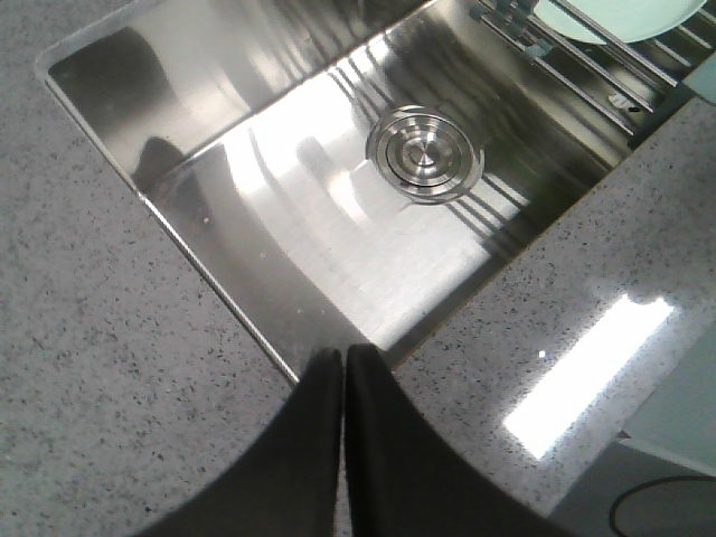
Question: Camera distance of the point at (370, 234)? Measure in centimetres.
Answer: around 61.1cm

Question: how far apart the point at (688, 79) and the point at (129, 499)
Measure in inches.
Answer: around 19.1in

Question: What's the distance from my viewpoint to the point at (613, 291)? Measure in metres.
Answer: around 0.356m

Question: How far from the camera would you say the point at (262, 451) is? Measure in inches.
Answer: around 3.0in

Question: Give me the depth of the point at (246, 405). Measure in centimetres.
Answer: around 32.6cm

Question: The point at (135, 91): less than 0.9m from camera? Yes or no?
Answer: yes

